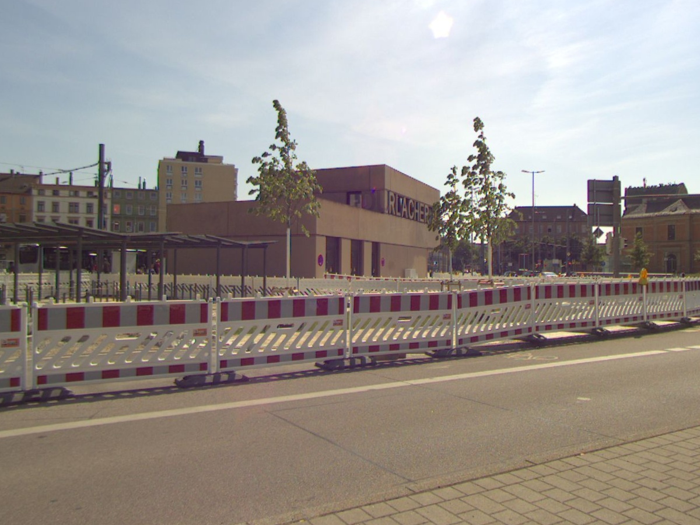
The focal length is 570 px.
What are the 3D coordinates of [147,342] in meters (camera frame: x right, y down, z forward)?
(-4.05, 1.52, 11.40)

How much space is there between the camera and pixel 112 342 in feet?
40.1

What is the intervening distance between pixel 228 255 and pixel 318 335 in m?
18.7

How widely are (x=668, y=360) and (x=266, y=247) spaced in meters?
21.3

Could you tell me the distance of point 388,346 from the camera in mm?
9514

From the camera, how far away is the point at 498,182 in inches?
684

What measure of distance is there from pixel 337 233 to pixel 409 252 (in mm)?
11651

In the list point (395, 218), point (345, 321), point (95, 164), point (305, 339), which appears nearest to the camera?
point (305, 339)

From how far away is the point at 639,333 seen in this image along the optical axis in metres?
12.4

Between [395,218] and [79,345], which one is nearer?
[79,345]

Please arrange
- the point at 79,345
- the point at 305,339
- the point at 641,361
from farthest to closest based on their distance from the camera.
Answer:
the point at 79,345
the point at 305,339
the point at 641,361

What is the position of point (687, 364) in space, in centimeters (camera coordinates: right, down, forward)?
(482, 140, 833)

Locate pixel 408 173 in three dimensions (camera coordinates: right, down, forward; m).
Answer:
(4.02, -5.97, 39.94)

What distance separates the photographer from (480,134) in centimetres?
1767

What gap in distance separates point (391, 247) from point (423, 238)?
23.6ft

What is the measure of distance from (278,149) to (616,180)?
22309mm

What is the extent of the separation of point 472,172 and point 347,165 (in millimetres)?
19325

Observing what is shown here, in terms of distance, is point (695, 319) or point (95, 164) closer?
point (695, 319)

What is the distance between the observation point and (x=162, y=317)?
7.32 m

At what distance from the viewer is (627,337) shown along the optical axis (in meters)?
11.7

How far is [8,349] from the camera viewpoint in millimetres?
10960

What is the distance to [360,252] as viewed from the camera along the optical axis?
32.3 meters

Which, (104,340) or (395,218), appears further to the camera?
(395,218)
